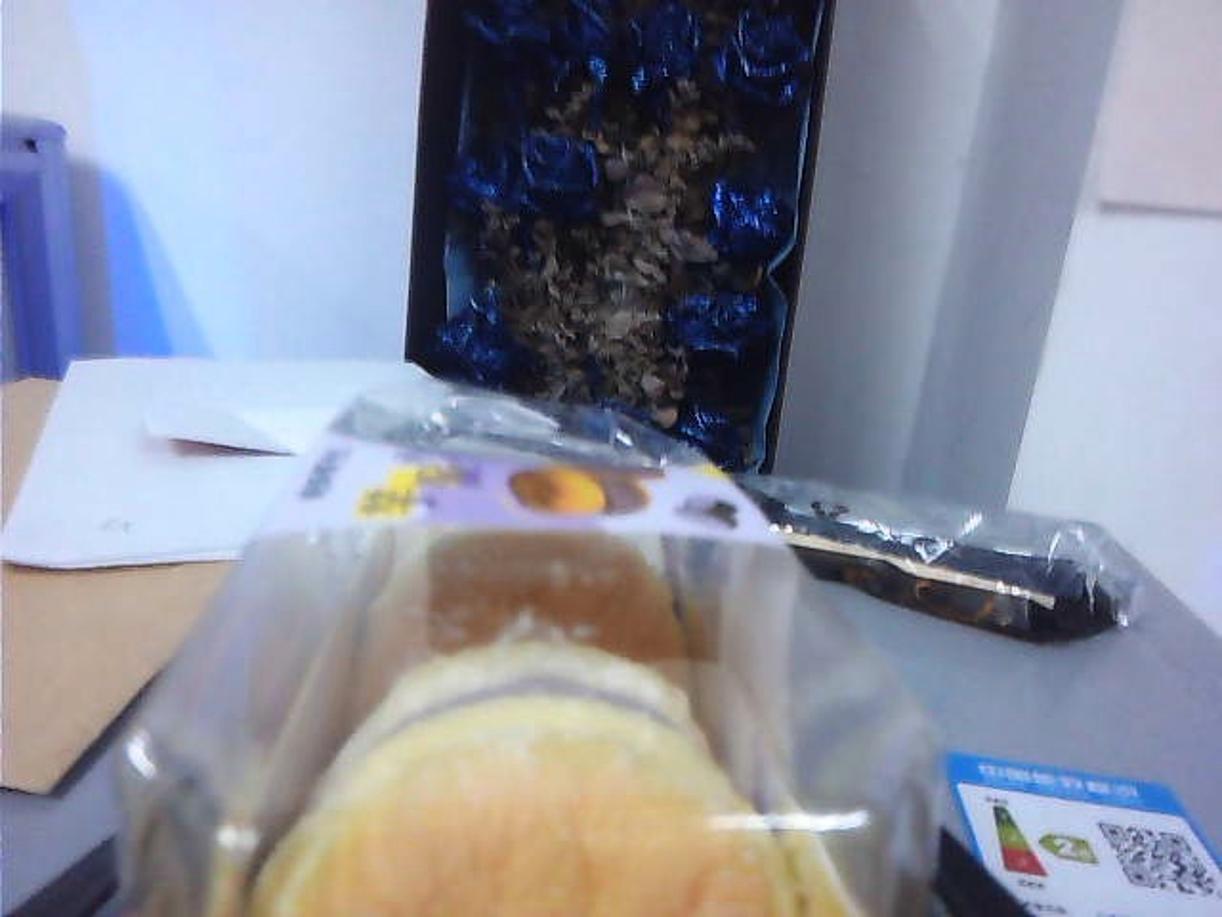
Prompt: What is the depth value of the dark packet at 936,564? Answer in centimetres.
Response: It's roughly 23.7 centimetres from the lens.

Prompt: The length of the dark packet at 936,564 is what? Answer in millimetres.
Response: 93 millimetres, roughly.

